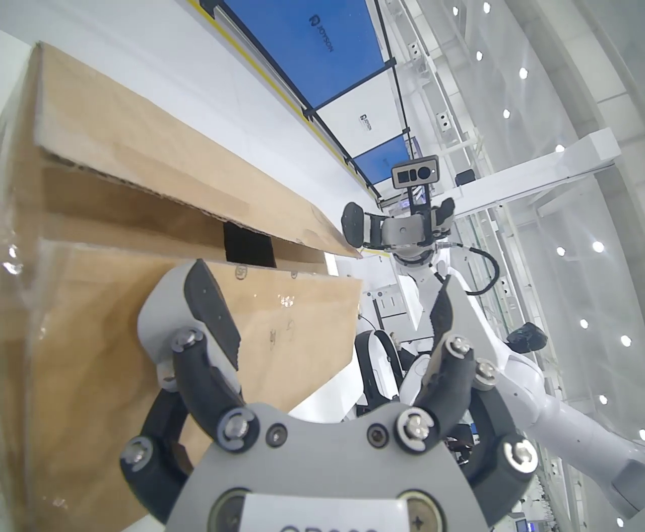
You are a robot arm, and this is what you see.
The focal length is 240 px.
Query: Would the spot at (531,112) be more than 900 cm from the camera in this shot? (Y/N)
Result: N
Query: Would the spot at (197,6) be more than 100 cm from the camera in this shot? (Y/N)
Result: Y
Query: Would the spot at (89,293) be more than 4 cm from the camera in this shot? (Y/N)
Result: Y
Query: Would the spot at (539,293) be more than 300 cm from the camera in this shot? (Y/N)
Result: Y
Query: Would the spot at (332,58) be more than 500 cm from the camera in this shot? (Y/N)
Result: N
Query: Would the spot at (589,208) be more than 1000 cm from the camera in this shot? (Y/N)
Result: N
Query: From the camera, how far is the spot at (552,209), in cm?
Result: The depth is 659 cm.
